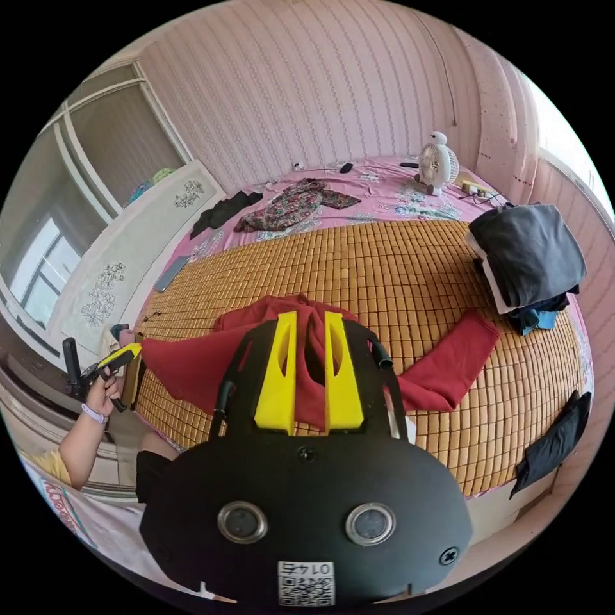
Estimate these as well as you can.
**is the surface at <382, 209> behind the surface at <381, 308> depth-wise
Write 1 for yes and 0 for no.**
1

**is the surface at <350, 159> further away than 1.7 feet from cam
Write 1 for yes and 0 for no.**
1

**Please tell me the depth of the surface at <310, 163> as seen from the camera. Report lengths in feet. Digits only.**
4.4

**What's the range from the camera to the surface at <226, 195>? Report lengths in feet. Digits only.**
5.4

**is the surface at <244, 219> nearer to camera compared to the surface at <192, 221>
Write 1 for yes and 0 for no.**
1

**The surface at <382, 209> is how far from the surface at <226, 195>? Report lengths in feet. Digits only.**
5.9

